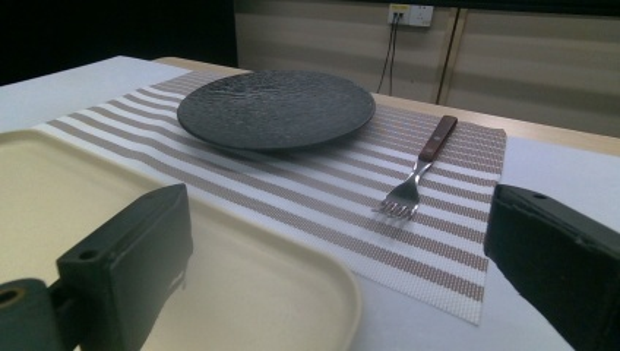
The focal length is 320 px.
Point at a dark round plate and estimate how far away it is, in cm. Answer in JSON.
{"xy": [275, 110], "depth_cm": 36.0}
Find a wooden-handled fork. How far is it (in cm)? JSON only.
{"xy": [420, 167], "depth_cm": 27.0}
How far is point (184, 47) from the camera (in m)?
1.096
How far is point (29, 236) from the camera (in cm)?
20.6
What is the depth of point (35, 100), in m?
0.407
